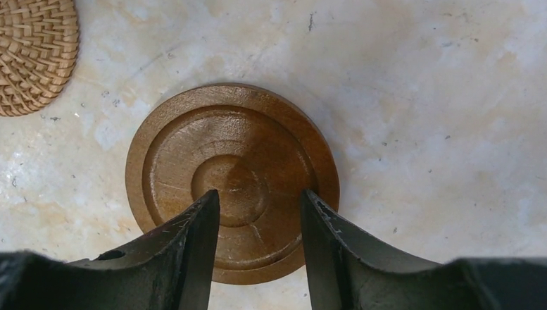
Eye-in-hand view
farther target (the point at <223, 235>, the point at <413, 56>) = The point at <223, 235>
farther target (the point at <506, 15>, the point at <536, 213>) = The point at <536, 213>
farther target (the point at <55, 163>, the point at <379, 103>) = The point at <55, 163>
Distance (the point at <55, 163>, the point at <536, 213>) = 257 millimeters
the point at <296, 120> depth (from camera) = 143 millimeters
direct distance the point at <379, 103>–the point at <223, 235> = 105 millimeters
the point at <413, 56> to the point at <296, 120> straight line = 59 millimeters
